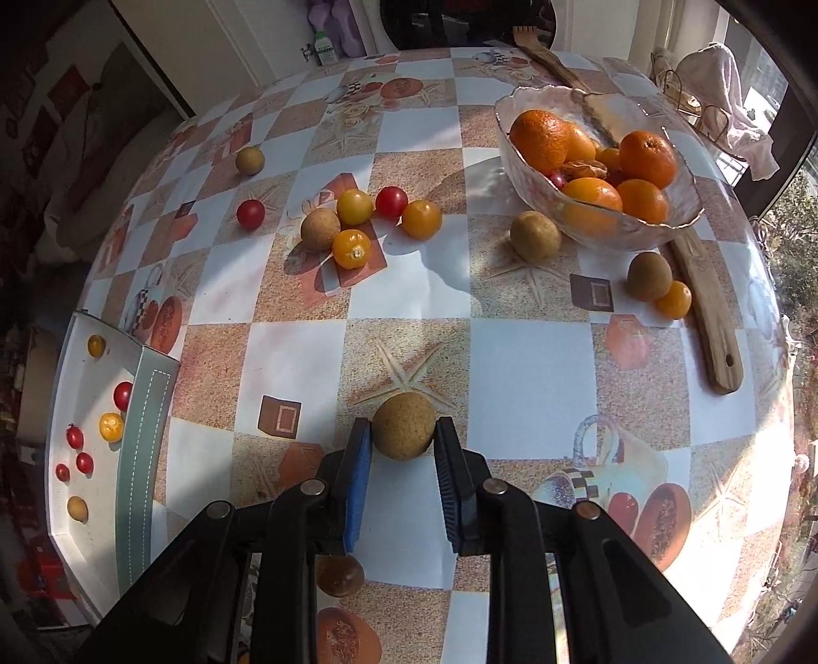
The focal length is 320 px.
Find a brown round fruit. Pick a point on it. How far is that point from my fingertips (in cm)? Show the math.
Where the fingertips would meet: at (404, 435), depth ≈ 12.9 cm
Brown round fruit: at (404, 427), depth ≈ 11.0 cm
Ahead = object depth − fingertip depth = 11.0 − 12.9 = -1.9 cm
Right of the fingertips ≈ 0.0 cm
Down from the fingertips ≈ -0.9 cm
Straight-line distance = √(ahead² + right² + down²) = √((-1.9)² + 0.0² + (-0.9)²) = 2.1 cm
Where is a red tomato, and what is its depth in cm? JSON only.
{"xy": [251, 212], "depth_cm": 18.8}
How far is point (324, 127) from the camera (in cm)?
22.8
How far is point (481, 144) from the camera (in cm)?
18.6
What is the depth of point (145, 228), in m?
0.254
